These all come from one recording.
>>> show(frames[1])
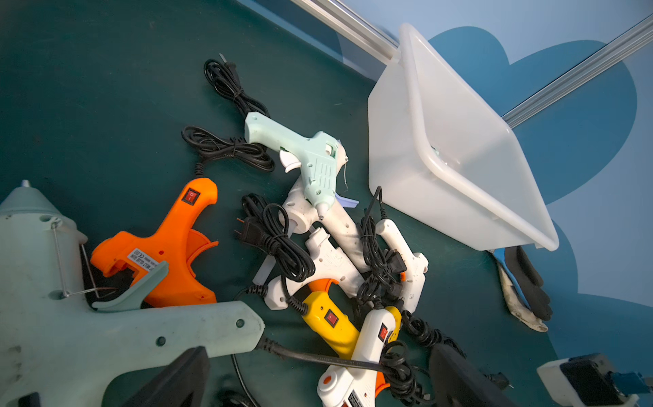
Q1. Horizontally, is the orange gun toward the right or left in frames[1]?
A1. left

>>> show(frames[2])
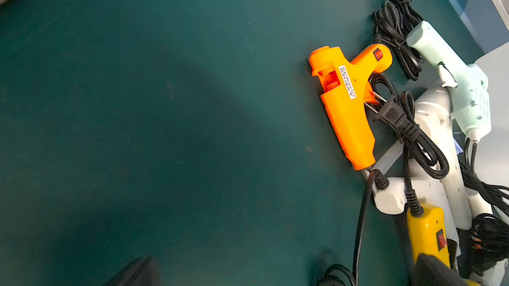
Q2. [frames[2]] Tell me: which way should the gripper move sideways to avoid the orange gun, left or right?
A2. left

